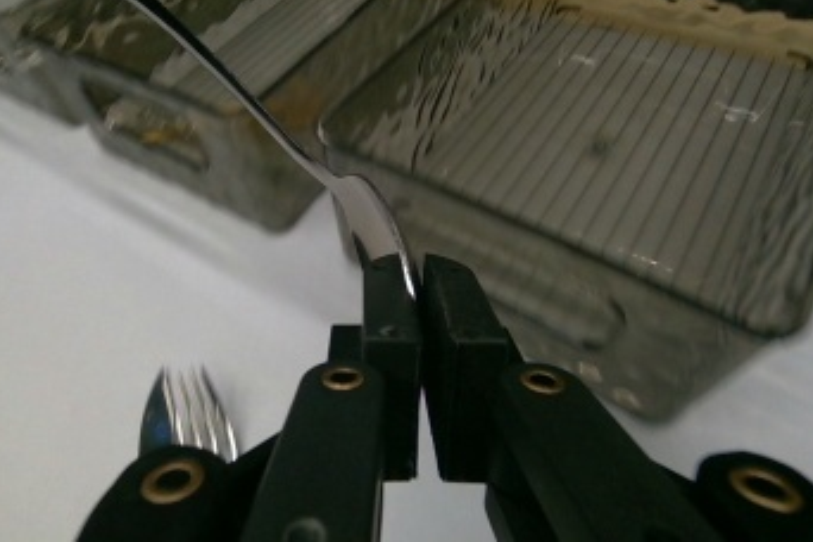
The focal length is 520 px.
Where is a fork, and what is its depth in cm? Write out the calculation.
Pixel: (184, 419)
Edges: (145, 407), (226, 416)
Size in the image = sqrt((226 - 145)^2 + (416 - 407)^2) = 81 px
Physical size: about 3.5 cm
Depth = focal length * physical size / size in the image = 520 * 3.5 / 81 = 22.5 cm
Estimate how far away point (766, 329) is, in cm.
12.7
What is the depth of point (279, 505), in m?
0.049
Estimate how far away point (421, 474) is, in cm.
18.3
